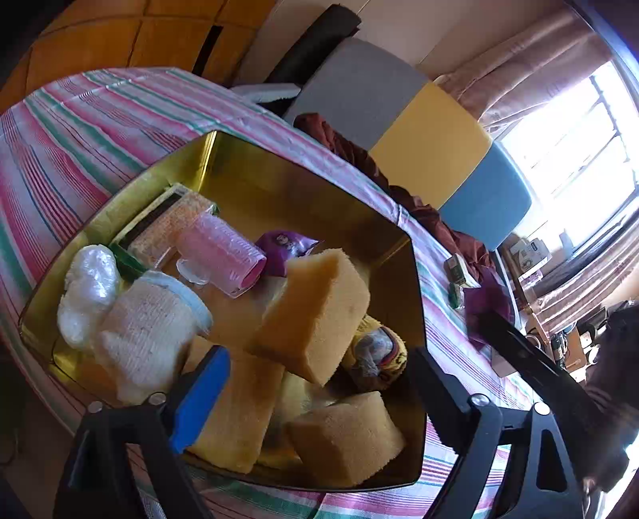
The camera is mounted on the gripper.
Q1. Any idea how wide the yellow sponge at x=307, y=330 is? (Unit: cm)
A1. approximately 5cm

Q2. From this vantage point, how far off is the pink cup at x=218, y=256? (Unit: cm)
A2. approximately 16cm

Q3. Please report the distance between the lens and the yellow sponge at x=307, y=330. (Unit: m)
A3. approximately 0.13m

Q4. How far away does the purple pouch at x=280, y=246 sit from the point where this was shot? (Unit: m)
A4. approximately 0.20m

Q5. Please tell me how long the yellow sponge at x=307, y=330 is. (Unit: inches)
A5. approximately 3in

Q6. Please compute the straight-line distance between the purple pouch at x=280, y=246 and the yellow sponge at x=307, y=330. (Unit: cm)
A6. approximately 9cm

